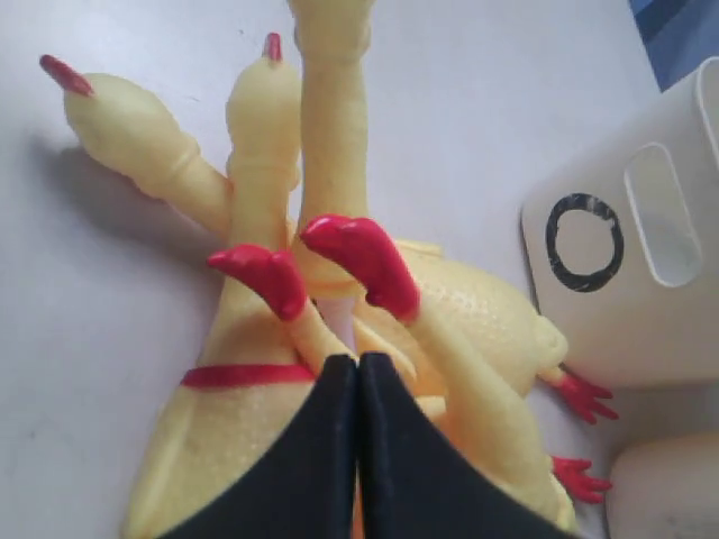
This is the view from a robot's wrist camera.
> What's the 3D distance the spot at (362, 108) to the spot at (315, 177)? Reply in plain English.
About 3.2 cm.
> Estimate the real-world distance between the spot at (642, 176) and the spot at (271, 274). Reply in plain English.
Close to 23.8 cm.
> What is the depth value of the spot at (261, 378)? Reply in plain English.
The spot at (261, 378) sits about 20.0 cm away.
